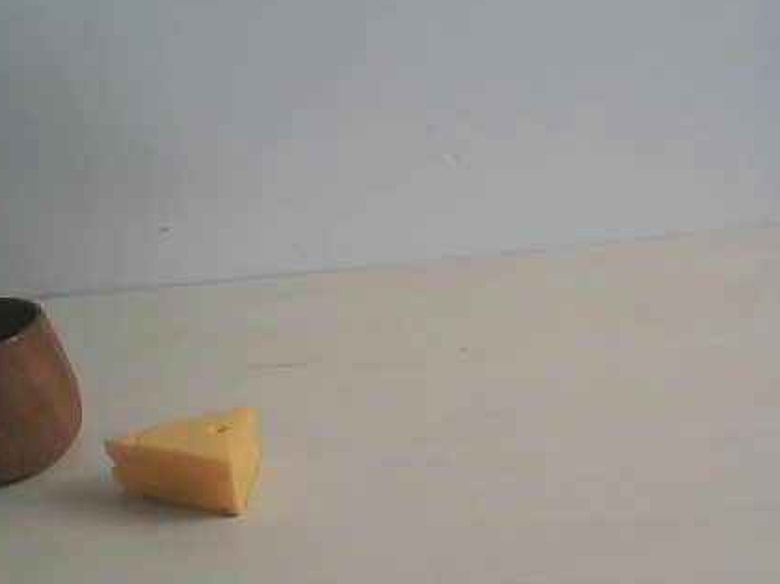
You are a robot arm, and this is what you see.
Suppose a toy car drives from the cheese wedge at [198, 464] straight to the photo's right side. Does it have to cross the middle of the photo?
=> yes
In a right-to-left scan of the image, is the cheese wedge met before or after the midpoint?
=> after
